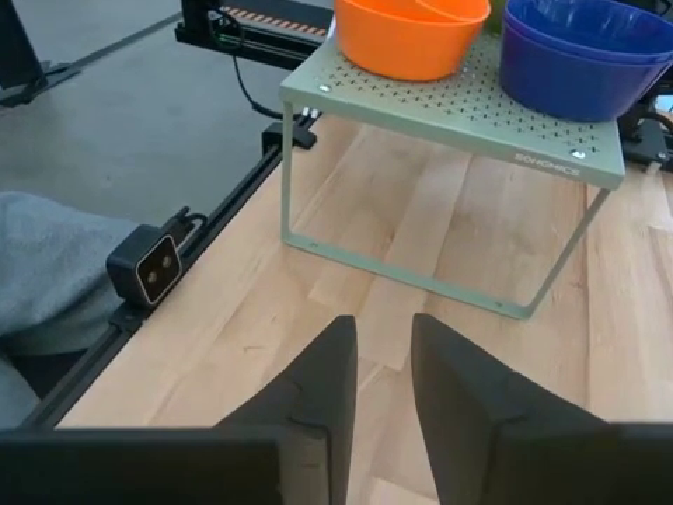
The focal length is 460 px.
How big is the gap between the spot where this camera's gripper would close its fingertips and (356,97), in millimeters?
244

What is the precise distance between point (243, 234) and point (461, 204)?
23.5 centimetres

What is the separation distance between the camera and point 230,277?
1.293ft

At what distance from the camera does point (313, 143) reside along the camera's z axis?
1.799 feet

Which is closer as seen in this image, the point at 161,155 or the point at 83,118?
the point at 161,155

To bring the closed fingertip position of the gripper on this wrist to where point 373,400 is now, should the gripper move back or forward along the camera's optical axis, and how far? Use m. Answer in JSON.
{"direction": "forward", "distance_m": 0.217}

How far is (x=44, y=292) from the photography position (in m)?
0.60

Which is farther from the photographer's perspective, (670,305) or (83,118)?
(83,118)

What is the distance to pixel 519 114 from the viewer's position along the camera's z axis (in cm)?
32.1

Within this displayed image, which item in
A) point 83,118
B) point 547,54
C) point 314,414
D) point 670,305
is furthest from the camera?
point 83,118

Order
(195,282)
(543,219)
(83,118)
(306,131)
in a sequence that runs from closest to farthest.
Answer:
(195,282) < (543,219) < (306,131) < (83,118)

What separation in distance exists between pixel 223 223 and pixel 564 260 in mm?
300

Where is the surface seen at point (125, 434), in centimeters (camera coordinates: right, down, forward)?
(-1.6, 1.4, 3.5)

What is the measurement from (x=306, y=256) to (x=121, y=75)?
2490mm

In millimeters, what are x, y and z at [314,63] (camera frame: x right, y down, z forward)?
(-16, -142, 344)

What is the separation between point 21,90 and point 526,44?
2618 mm

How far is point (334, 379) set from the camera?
0.07 meters

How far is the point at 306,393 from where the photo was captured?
6.6 cm

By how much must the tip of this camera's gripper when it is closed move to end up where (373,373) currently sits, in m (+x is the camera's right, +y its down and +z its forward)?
(0.016, 0.071, 0.231)

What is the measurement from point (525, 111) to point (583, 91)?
3.9 cm

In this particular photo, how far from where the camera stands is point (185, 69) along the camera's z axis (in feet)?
8.30

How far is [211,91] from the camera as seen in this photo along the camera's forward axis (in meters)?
2.37

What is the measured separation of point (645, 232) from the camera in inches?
19.12

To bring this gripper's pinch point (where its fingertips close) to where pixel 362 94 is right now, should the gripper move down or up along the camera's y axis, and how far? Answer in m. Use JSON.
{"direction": "up", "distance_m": 0.130}

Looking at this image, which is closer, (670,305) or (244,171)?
(670,305)

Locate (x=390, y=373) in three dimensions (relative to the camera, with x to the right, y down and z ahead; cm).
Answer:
(4.1, 9.1, 34.1)

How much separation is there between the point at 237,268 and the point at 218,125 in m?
1.91
